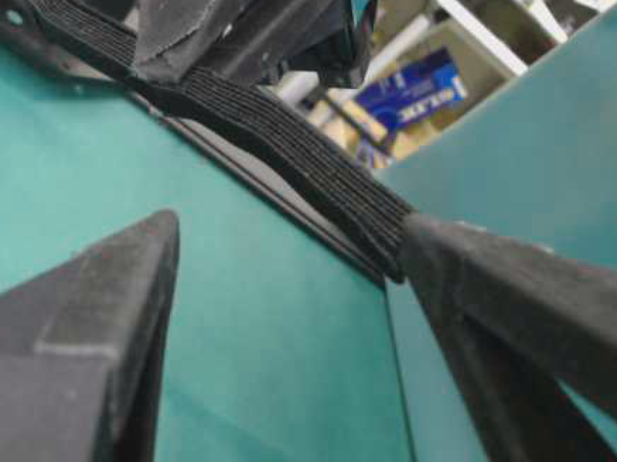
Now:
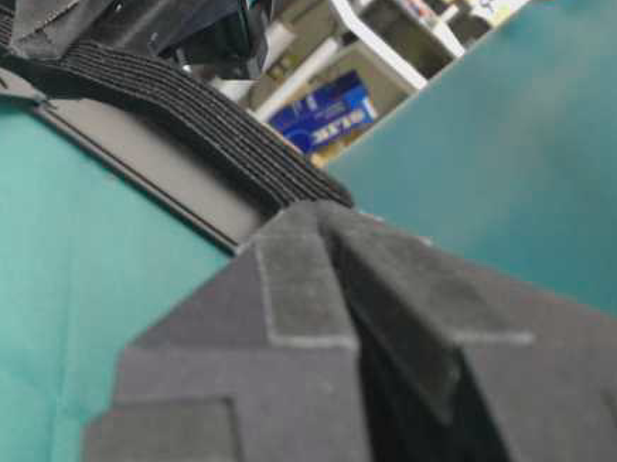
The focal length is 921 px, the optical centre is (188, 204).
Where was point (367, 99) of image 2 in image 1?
[457, 77]
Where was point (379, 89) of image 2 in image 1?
[470, 67]
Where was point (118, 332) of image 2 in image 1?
[208, 315]
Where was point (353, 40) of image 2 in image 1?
[445, 17]
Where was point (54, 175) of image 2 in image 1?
[149, 159]
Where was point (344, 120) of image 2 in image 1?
[432, 99]
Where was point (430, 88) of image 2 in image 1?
[527, 77]
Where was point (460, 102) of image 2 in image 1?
[558, 92]
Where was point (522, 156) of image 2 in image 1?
out of view
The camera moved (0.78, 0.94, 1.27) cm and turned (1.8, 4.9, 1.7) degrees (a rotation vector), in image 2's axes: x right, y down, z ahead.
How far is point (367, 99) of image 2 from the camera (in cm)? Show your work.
Same point in image 1: (457, 77)
Lens distortion: small
With the camera's turn undone = (457, 77) rotated by (-1.8, -4.9, -1.7) degrees = (369, 102)
Shift in y = 102 - 99 = 3 px, too small to triangulate
Depth by eye: about 285.5 cm
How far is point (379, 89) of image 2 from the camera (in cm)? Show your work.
Same point in image 1: (470, 67)
Lens distortion: small
With the camera's turn undone = (470, 67) rotated by (-1.8, -4.9, -1.7) degrees = (381, 92)
Shift in y = 92 - 89 = 3 px, too small to triangulate
Depth by eye: about 291.0 cm
